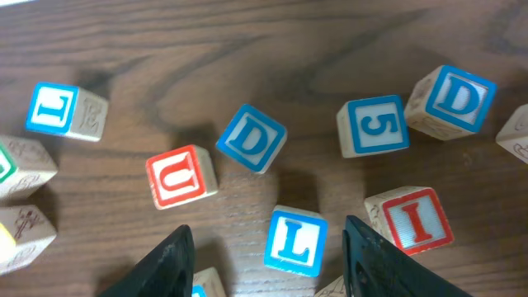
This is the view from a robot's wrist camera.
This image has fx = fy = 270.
[request] Which way, rightward or leftward in the camera's view, must the wooden letter block at pixel (404, 209) be slid to knock into the red-bordered cube at pixel (182, 180)?
[reply] leftward
[request] Where should a robot be, right or left of the red-bordered cube at pixel (182, 180), to push it away from the side edge of the picture it's nearest?
[reply] left
[request] Sweeping sideways from the photo's centre, which direction gets you to the edge without ever passing the wooden letter block at pixel (404, 209), left or right?
[reply] left
